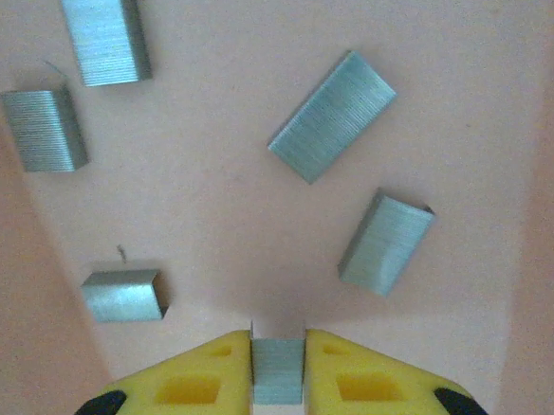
Is pixel (241,328) located more distant from the camera compared to pixel (308,161)? (yes/no)
yes
The tray floor at pixel (218,200) from pixel (498,243), distance? Tell me briefly.
It's about 6.8 centimetres.
For this image, determine the depth of the tray floor at pixel (218,200). Tell me briefly.
9.0 centimetres from the camera.
Next, the distance between pixel (162,63) and pixel (241,328). Tell me briefly.
About 7.2 centimetres apart.
What's the 3D distance pixel (98,27) to pixel (468,221)? Tell me briefly.
8.9 centimetres or so.
Pixel (468,221) — depth? Tell me briefly.
It's roughly 8.7 centimetres from the lens.
Pixel (29,259) — depth? Tell me briefly.
9.1 centimetres, roughly.
